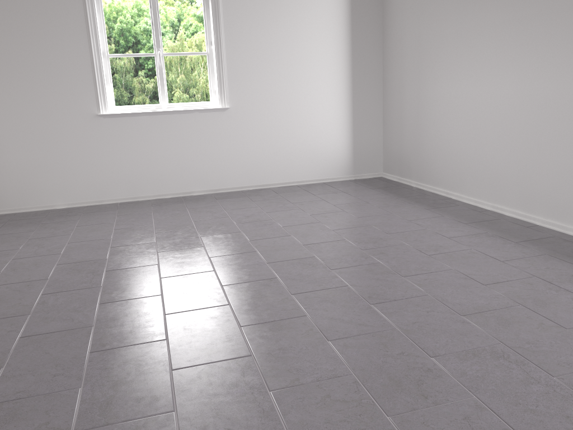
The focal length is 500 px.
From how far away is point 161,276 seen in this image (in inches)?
109

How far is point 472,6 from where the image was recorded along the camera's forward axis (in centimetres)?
385

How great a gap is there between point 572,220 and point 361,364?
2132 millimetres

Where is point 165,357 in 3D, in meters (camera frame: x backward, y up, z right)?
(-1.89, -0.54, -0.46)

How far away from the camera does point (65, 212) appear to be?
4.56 m

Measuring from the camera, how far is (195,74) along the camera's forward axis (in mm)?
5033

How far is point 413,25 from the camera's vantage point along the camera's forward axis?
4682 millimetres

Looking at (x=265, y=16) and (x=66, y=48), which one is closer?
(x=66, y=48)

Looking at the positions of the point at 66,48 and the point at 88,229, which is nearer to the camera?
the point at 88,229

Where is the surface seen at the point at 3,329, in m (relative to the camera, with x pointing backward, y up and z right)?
(-2.20, -0.51, -1.26)

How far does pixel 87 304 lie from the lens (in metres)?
2.44

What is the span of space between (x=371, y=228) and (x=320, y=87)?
2215 mm

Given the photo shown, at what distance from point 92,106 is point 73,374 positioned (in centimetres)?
342

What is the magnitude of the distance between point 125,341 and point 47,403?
428 millimetres

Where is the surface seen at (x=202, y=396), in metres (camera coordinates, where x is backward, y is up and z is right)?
(-1.63, -0.60, -0.28)

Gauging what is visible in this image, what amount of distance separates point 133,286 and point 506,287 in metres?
1.89

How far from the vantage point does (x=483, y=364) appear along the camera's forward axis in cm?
174

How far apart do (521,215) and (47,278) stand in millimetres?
3161

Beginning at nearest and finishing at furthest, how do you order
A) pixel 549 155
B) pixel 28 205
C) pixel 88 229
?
1. pixel 549 155
2. pixel 88 229
3. pixel 28 205

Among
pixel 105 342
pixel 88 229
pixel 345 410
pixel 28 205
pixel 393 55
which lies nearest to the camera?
pixel 345 410

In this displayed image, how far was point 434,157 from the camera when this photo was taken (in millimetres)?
4583

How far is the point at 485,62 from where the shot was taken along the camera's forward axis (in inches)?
149
